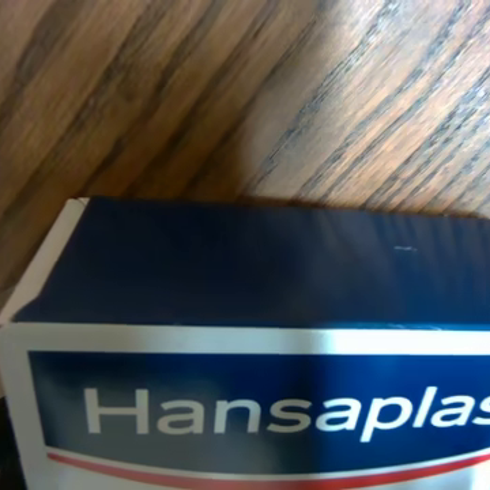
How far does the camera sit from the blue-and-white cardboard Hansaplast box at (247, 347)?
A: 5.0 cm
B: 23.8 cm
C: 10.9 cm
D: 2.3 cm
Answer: A
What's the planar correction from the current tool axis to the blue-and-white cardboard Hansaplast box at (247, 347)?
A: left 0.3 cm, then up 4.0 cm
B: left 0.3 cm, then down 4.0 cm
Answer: A
